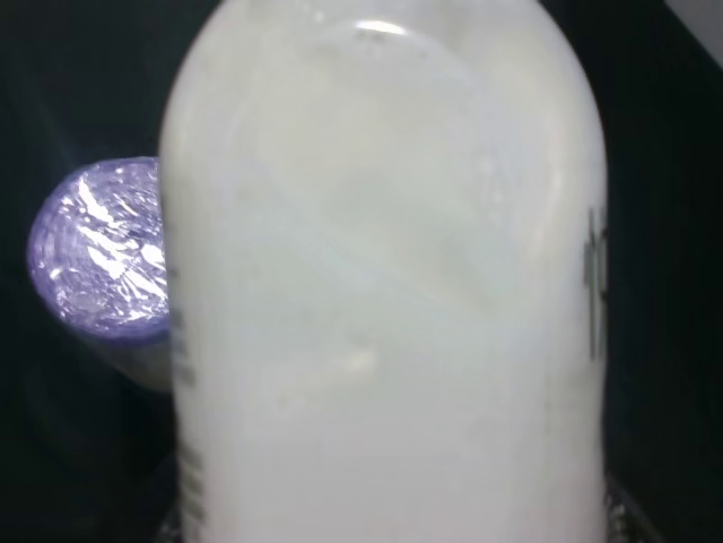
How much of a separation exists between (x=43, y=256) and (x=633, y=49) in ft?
1.231

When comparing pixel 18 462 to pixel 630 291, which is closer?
pixel 18 462

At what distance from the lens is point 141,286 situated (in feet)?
0.686

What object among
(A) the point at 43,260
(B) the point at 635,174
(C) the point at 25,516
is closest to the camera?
(A) the point at 43,260

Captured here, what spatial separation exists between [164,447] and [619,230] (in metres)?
0.267

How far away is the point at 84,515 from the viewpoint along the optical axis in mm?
298

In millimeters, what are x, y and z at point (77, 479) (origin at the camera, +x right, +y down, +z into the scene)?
(-124, 89, 302)

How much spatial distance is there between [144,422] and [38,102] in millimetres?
176

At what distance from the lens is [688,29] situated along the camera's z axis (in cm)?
44.9

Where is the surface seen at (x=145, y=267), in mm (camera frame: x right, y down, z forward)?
(-67, -2, 211)

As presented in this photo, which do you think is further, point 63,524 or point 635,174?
point 635,174

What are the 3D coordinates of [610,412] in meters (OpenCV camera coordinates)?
(0.125, 0.071, 0.353)

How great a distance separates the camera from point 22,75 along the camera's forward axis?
1.190 ft

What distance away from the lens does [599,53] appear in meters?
0.429

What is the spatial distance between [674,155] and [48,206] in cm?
35.0

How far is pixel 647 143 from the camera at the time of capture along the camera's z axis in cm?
41.3

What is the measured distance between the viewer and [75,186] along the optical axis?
21.4cm

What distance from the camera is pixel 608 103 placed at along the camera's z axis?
0.418 metres

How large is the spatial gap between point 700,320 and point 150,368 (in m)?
0.292

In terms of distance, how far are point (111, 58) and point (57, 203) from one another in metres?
0.192

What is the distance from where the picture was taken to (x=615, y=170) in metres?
0.403

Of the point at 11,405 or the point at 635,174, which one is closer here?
the point at 11,405

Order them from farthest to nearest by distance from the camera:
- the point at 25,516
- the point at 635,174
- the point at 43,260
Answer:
the point at 635,174 → the point at 25,516 → the point at 43,260
